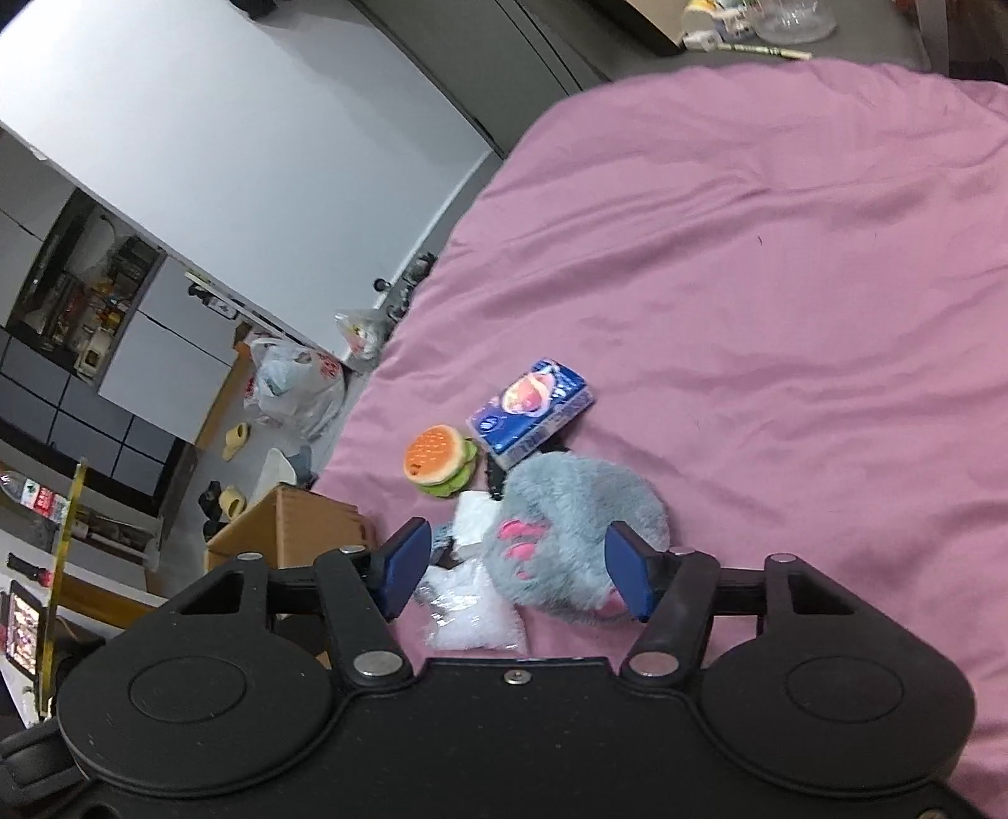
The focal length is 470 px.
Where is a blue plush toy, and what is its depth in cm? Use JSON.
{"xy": [544, 555], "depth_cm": 20.8}
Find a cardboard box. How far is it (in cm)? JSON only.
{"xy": [295, 524], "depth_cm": 30.9}
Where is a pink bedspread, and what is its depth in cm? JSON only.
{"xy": [768, 263], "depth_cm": 25.4}
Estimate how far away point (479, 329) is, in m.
0.40
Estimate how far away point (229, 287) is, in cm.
107.8
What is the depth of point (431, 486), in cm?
33.1
